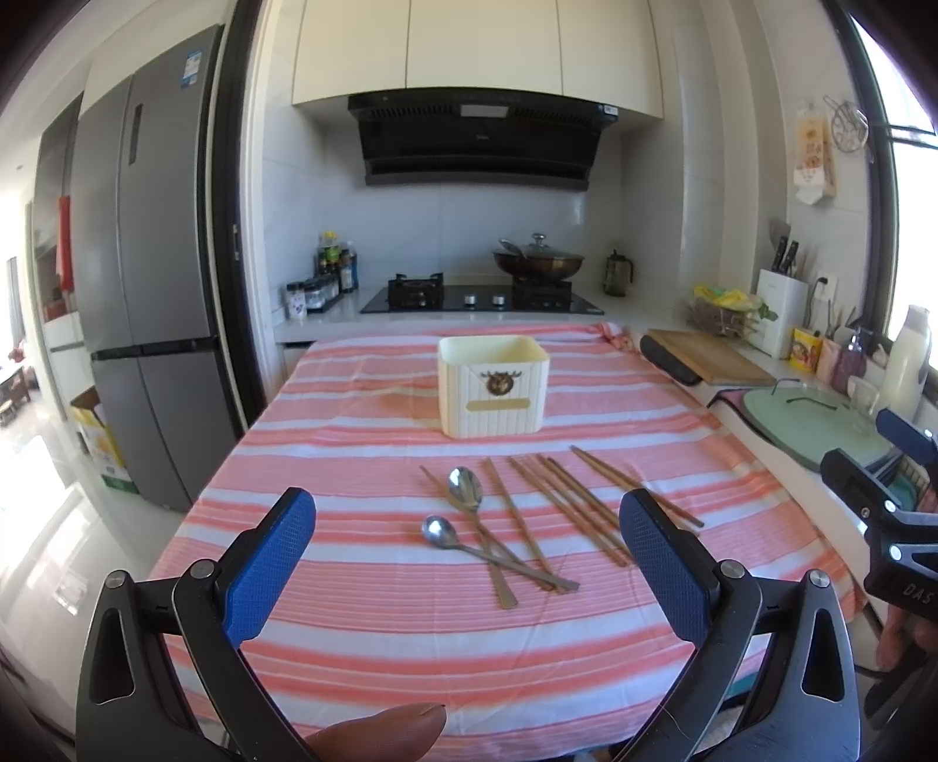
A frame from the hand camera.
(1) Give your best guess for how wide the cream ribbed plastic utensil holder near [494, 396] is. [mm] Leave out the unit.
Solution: 163
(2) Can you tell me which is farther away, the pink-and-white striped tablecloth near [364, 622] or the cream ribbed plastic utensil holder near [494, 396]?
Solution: cream ribbed plastic utensil holder
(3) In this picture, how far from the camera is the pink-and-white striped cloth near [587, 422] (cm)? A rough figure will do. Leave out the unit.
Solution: 60
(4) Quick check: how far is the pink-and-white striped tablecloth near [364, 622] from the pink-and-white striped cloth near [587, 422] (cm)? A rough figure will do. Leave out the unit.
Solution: 47
